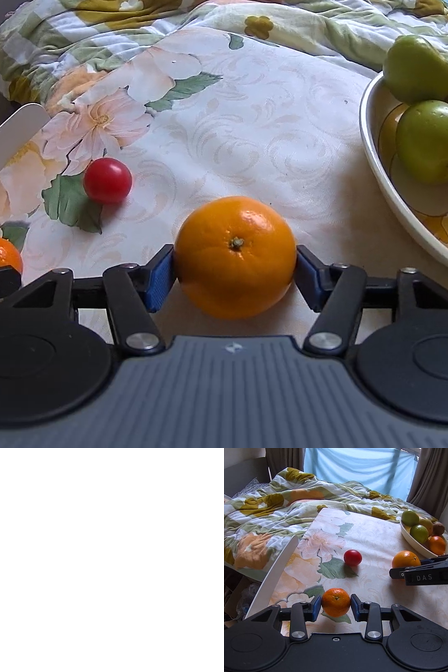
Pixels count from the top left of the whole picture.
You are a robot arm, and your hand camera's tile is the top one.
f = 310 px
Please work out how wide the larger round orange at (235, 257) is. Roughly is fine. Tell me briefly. It's about 48 mm across.
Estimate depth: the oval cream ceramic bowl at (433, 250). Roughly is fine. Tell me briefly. 126 mm.
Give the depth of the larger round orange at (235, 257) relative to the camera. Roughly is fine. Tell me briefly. I'd estimate 108 mm.
